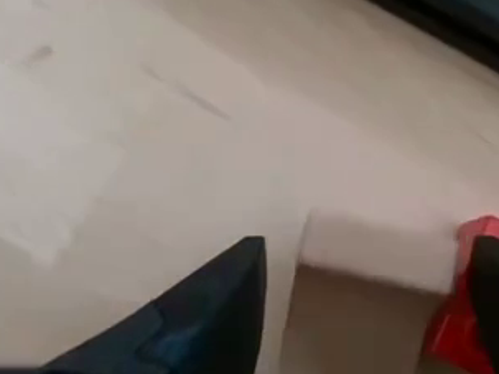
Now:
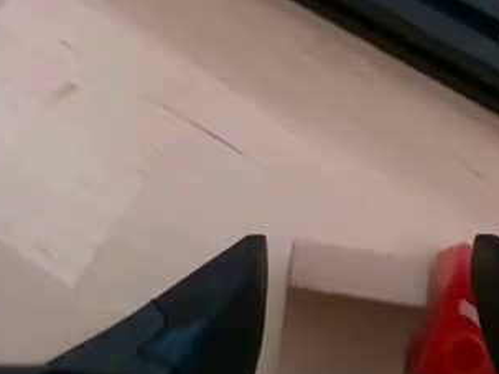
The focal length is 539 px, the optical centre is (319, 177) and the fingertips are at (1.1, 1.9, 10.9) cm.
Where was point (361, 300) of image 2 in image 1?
[374, 278]
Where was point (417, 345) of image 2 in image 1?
[433, 324]
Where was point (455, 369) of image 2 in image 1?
[473, 350]
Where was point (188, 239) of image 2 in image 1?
[178, 215]
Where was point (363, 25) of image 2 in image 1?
out of view
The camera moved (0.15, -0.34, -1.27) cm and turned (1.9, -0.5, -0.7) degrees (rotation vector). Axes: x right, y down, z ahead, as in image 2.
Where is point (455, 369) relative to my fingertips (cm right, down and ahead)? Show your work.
Match in image 1: (473, 350)
Lens distortion: small
Corrected for the turn = (473, 350) rotated by (-1.9, 0.5, 0.7) degrees = (478, 372)
Disparity in x = 478 - 455 = 23 px
Pixels from centre = 478 - 319 = 159 px
Depth = (focal length · move right - pixels from centre · move ahead) / disparity = (539 · 0.15 - 159 · (-1.27)) / 23 = (80.85 - (-201.93)) / 23 = 282.78 / 23 = 12.3 cm
Right of the camera = (x - centre x) · depth / focal length = (455 - 319) · 12.3 / 539 = 3.1 cm
Down from the camera = (y - centre y) · depth / focal length = (369 - 177) · 12.3 / 539 = 4.4 cm
Offset = (right, down, depth) - fingertips = (3.1, 4.4, 12.3) - (1.1, 1.9, 10.9) = (2.0, 2.5, 1.4) cm
Between the fingers? no
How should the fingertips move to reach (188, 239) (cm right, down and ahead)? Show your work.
Match in image 1: (178, 215)
Lens distortion: small
Corrected for the turn = (178, 215) rotated by (-1.9, 0.5, 0.7) degrees = (182, 231)
Disparity in y = 231 - 239 = -8 px, too small to triangulate
Depth ≈ 14.1 cm
Right of the camera = (x - centre x) · depth / focal length = (188 - 319) · 14.1 / 539 = -3.4 cm
Down from the camera = (y - centre y) · depth / focal length = (239 - 177) · 14.1 / 539 = 1.6 cm
Offset = (right, down, depth) - fingertips = (-3.4, 1.6, 14.1) - (1.1, 1.9, 10.9) = (-4.5, -0.3, 3.2) cm
Between the fingers? no
